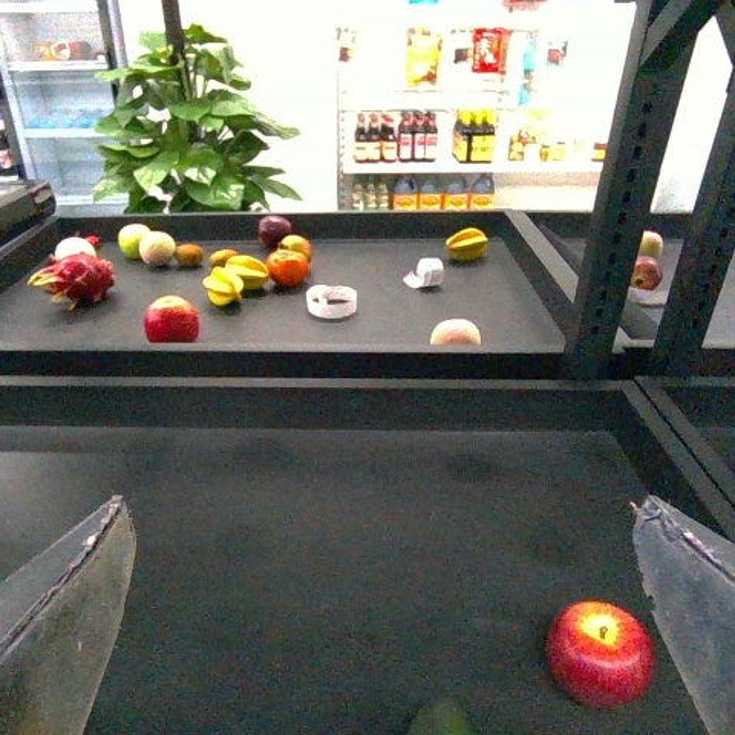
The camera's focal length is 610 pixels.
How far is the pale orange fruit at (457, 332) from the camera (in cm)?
96.8
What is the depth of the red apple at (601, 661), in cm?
47.1
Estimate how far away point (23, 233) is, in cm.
146.2
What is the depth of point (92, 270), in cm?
123.0
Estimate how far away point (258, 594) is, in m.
0.61
